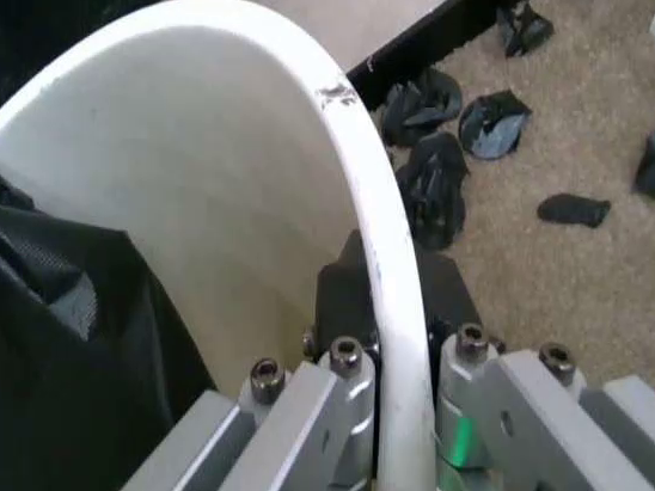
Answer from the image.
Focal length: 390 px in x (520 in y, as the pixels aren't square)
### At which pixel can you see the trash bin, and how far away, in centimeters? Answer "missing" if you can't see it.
(195,186), 20.8cm

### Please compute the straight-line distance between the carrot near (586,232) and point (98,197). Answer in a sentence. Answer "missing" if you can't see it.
missing

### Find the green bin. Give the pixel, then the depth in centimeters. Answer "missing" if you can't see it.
missing

